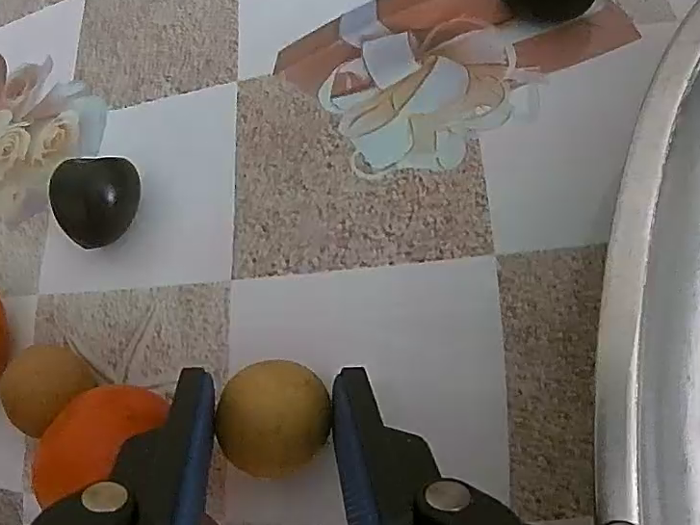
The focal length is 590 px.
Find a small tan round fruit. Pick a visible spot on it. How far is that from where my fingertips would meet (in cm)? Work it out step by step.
Where the fingertips would meet: pixel (270, 398), depth ≈ 12.9 cm
Small tan round fruit: pixel (273, 415), depth ≈ 11.4 cm
Forward = object depth − fingertip depth = 11.4 − 12.9 = -1.5 cm
Right of the fingertips ≈ 0.1 cm
Down from the fingertips ≈ -0.1 cm
Total distance = √(forward² + right² + down²) = √((-1.5)² + 0.1² + (-0.1)²) = 1.5 cm
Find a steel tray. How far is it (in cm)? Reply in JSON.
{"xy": [652, 189], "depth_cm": 9.2}
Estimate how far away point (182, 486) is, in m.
0.081
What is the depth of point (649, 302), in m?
0.089
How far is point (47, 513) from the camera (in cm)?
7.2
